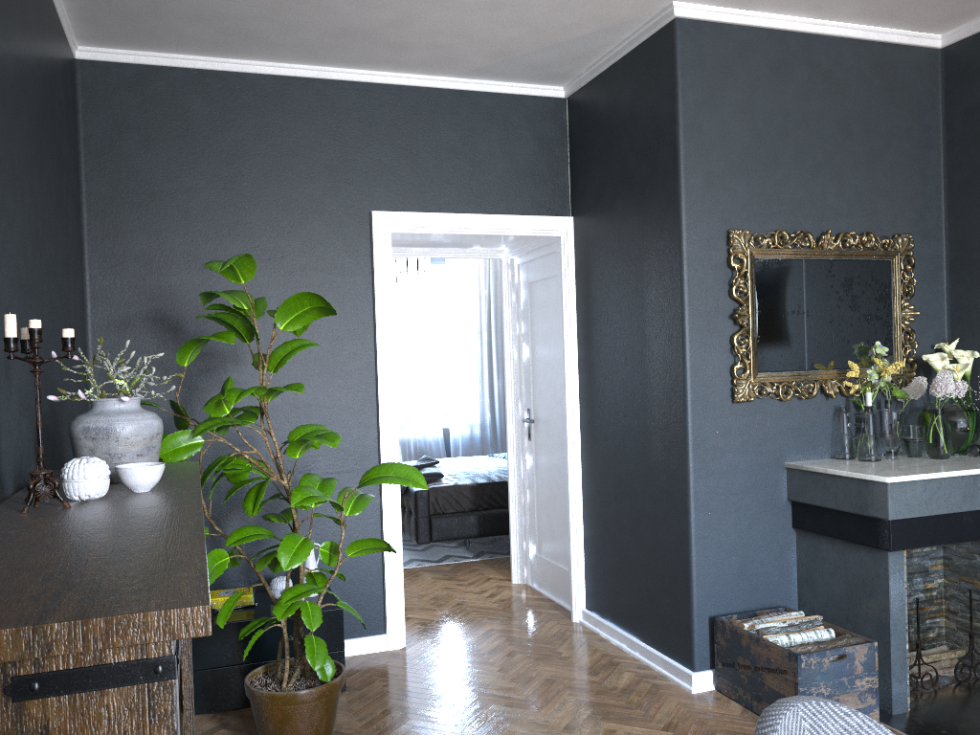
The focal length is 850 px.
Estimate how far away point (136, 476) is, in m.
2.029
